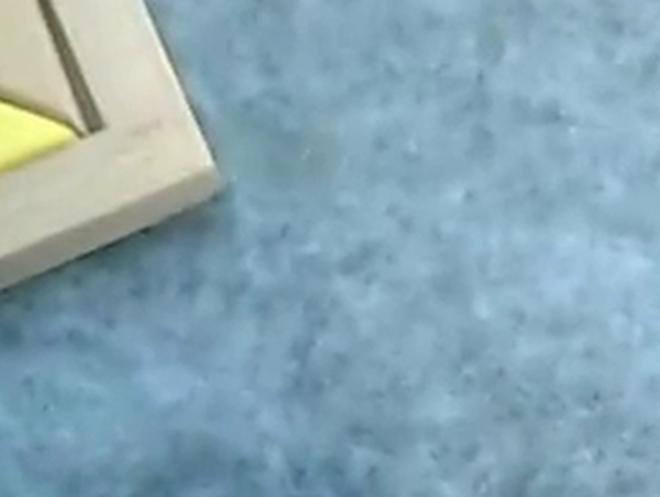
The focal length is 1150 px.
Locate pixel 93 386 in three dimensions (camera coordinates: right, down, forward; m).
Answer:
(-0.028, 0.016, 0.138)

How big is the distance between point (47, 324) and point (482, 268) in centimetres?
5.3

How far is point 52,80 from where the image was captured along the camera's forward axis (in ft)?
0.46

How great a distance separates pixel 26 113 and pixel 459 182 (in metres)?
0.05

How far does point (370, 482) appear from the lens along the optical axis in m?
0.13

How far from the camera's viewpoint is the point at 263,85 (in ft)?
0.48

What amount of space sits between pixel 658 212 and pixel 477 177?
0.02 m

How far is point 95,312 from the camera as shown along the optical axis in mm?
140

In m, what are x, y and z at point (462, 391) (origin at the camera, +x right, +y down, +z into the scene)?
(0.015, 0.017, 0.133)

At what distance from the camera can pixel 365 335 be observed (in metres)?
0.14

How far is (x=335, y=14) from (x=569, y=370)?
2.09 inches

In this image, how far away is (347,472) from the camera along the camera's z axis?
132mm

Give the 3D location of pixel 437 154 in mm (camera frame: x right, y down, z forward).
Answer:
(13, -11, 141)

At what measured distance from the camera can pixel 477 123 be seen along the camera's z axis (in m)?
0.14

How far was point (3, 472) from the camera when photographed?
13.6 centimetres

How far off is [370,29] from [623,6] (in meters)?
0.03

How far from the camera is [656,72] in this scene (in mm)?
143
